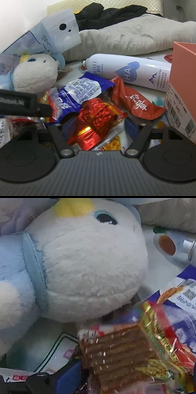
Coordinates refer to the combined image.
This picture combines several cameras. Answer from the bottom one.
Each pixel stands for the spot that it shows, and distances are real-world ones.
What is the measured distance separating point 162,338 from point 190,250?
0.472 ft

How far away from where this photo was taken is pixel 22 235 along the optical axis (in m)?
0.163

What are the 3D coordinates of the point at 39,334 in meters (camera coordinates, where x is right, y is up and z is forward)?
(-0.057, -0.036, 0.200)

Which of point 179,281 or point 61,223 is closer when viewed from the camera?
point 61,223

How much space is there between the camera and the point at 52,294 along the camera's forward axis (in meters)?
0.157

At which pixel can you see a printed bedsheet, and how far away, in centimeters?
(168, 260), 28.0 centimeters

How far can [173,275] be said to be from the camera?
260 millimetres

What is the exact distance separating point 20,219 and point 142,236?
11.3 cm

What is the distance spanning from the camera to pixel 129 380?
0.427 feet

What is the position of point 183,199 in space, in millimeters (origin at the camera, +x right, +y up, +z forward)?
(122, 149, 283)

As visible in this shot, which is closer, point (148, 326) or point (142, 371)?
point (142, 371)

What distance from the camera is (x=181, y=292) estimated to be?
0.218 m

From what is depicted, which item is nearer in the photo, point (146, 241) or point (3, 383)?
point (3, 383)

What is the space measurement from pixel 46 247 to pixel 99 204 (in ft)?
0.199

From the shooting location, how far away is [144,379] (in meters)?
0.131

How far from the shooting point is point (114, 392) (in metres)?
0.124

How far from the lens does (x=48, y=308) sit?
6.55 inches

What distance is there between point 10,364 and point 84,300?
9.5cm
